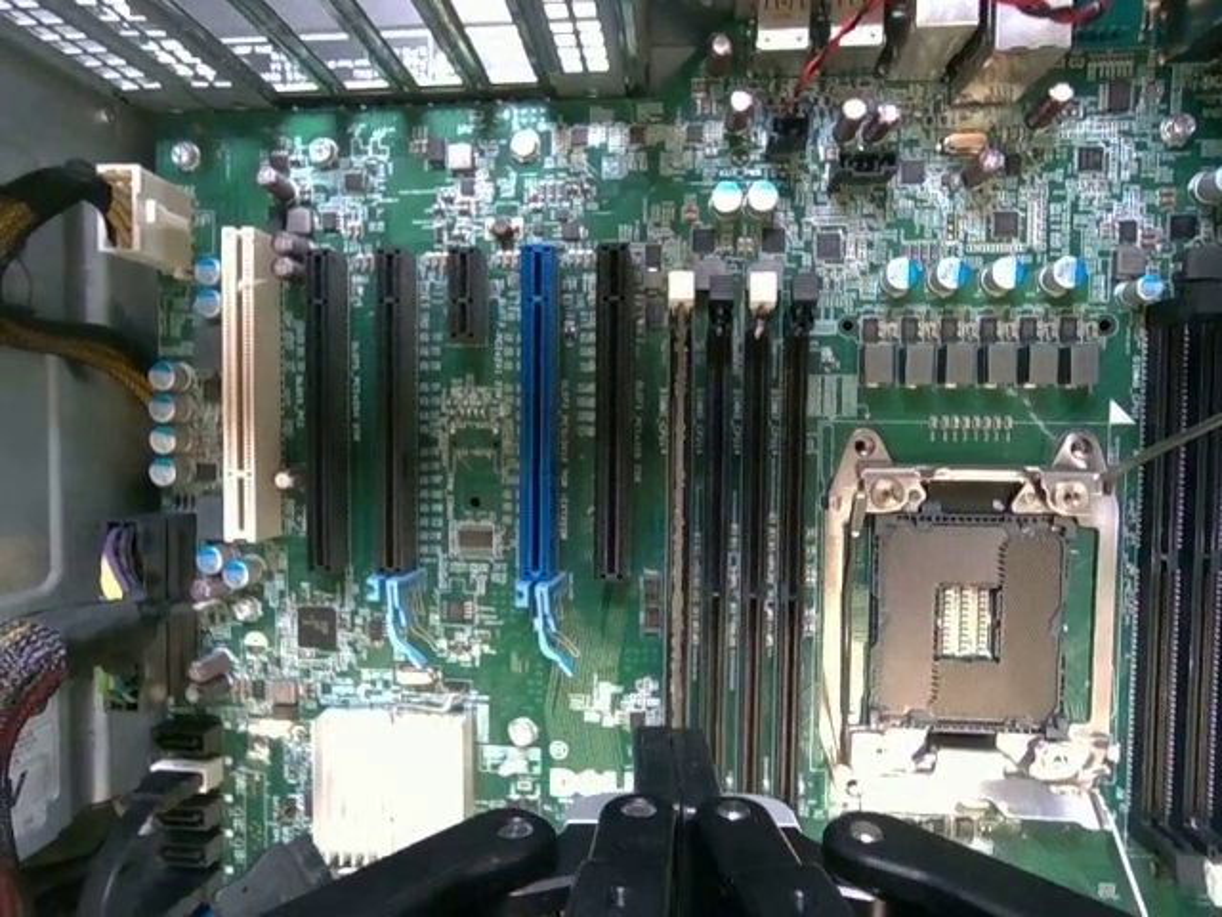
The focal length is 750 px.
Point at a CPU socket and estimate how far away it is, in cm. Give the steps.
Pixel: (963, 612)
Endpoints: (966, 803), (971, 467)
Apparent size = sqrt((971 - 966)^2 + (803 - 467)^2) = 336 px
Actual size ≈ 8.8 cm
Depth = focal length * actual size / apparent size = 750 * 8.8 / 336 = 19.6 cm
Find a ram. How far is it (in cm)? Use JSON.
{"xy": [680, 533], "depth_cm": 20.7}
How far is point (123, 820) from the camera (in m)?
0.20
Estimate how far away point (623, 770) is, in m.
0.21
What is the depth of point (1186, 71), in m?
0.19
